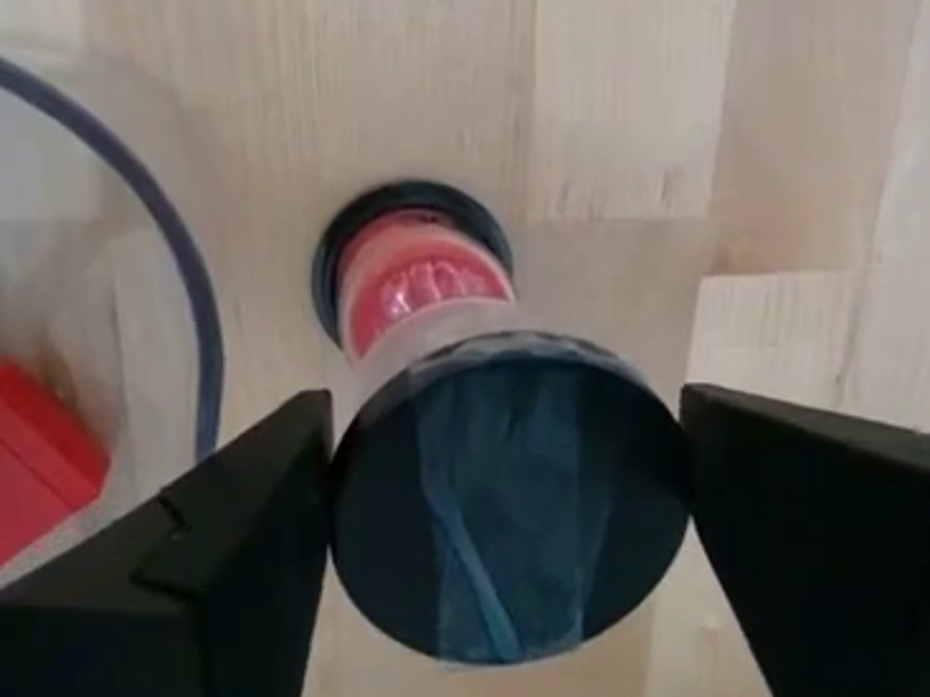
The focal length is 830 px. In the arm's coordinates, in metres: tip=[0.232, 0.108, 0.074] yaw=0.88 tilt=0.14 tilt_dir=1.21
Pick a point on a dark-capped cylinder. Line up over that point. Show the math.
Dark-capped cylinder: at (508, 500)
Spot straight below the gripper: (517, 432)
Error right in the image ≈ -0.004 m
Error up in the image ≈ -0.002 m
Image right, in the arm's axes = (cos(yaw), sin(yaw)) = (cos(0.88), sin(0.88)) = (0.637, 0.771)
Image up, in the arm's axes = (-sin(yaw), cos(yaw)) = (-0.771, 0.637)
Move = error right * image right + error up * image up = -0.004 * (0.637, 0.771) + (-0.002) * (-0.771, 0.637) = (-0.001, -0.004) m
Goal = tip + move = (0.232, 0.108) + (-0.001, -0.004) = (0.231, 0.104) m
Length of the move = sqrt((-0.001)^2 + (-0.004)^2) = 0.004 m
Lined up to begin with (within 0.02 m)? 0.004 < 0.02, so yes
